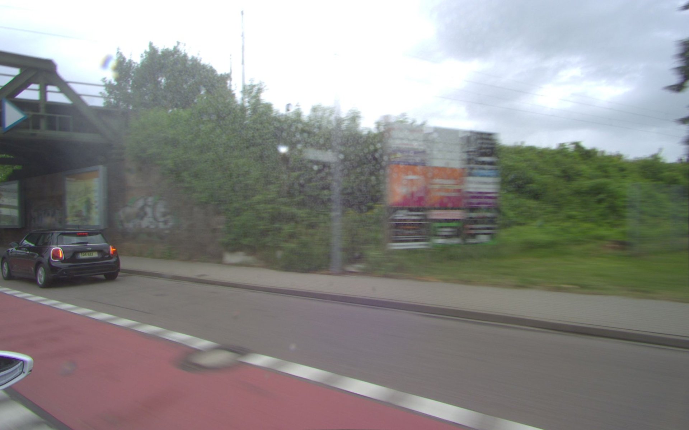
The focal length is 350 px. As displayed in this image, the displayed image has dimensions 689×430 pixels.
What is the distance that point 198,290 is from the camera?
326 inches

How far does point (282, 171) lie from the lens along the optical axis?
15085 millimetres

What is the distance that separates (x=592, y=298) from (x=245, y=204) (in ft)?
34.9

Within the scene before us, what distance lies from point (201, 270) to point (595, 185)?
21.4m

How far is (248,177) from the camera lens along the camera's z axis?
1397cm

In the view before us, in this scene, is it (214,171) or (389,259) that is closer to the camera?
(389,259)

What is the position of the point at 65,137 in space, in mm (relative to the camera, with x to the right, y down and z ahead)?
(-12737, -3721, 16086)

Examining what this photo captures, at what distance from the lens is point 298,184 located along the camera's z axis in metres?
13.8

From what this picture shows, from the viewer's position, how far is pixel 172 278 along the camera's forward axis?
33.2 ft

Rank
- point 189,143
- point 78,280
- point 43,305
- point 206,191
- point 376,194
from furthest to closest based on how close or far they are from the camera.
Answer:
point 189,143 → point 376,194 → point 206,191 → point 78,280 → point 43,305

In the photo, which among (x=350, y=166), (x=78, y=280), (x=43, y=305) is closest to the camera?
(x=43, y=305)

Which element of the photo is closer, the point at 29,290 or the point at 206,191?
the point at 29,290

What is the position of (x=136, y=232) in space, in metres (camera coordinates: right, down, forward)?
(-8.86, 0.46, 14.99)

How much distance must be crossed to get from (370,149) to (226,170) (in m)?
6.97

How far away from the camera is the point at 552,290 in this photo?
7.09 m

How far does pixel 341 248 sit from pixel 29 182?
22.0m

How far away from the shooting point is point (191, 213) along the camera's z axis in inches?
519

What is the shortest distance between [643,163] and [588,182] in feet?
35.3

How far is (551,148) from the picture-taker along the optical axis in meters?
26.1

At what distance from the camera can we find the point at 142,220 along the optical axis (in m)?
14.9

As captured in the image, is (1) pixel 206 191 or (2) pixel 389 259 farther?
(1) pixel 206 191

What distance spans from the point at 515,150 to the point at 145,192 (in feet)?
74.6

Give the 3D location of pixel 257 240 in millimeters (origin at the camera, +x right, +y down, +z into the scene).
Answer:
(-2893, 621, 11628)
